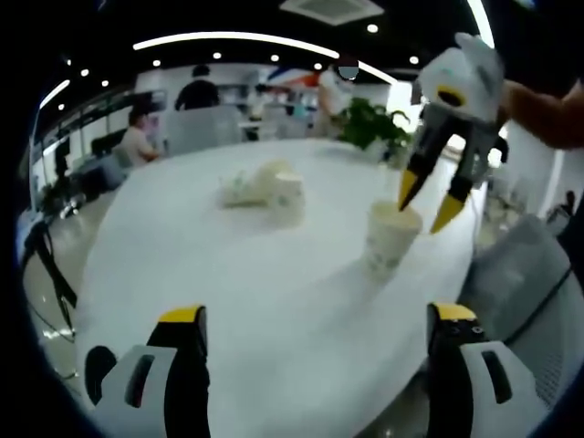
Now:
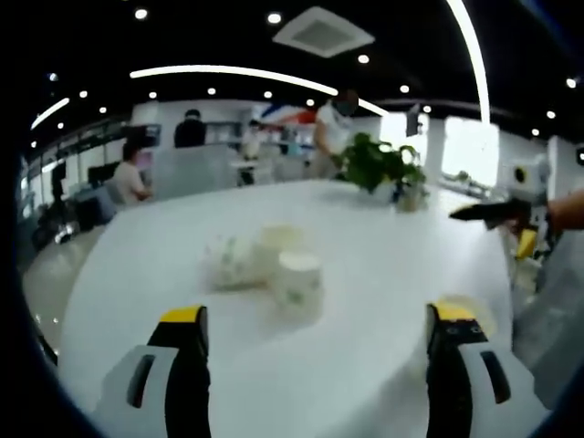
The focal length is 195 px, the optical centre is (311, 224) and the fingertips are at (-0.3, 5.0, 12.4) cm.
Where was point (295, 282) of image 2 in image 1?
[284, 191]
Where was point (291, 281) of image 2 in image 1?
[282, 190]
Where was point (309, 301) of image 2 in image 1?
[294, 206]
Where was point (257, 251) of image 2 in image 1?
[260, 175]
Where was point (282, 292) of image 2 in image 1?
[275, 202]
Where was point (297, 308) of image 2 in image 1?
[285, 210]
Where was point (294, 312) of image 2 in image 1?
[283, 215]
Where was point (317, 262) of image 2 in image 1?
[302, 178]
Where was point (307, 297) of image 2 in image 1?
[293, 202]
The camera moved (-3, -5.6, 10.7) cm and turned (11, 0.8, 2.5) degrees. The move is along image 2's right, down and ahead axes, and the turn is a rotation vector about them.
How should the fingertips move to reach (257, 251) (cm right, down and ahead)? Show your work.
Same point in image 1: (260, 175)
Lens distortion: too large to triangulate
Estimated depth ≈ 25.7 cm
Right of the camera ≈ -7.3 cm
Down from the camera ≈ 3.7 cm
Offset = (right, down, depth) - fingertips = (-7.3, 3.7, 25.7) - (-0.3, 5.0, 12.4) = (-7.0, -1.3, 13.3) cm
Between the fingers? no
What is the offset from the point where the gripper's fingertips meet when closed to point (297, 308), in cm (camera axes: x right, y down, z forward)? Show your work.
Same point in image 1: (285, 210)
Lens distortion: too large to triangulate
Estimated depth ≈ 21.6 cm
Right of the camera ≈ -1.7 cm
Down from the camera ≈ 10.1 cm
Offset = (right, down, depth) - fingertips = (-1.7, 10.1, 21.6) - (-0.3, 5.0, 12.4) = (-1.4, 5.1, 9.2) cm
Between the fingers? no
